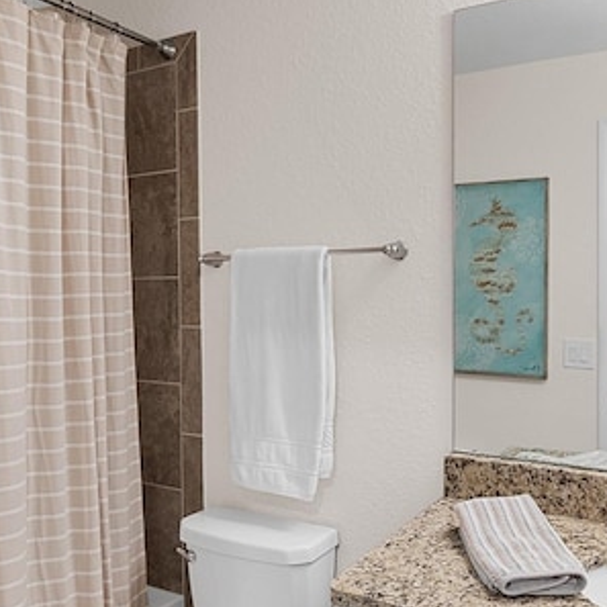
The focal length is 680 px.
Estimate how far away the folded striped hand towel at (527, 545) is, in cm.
117.6
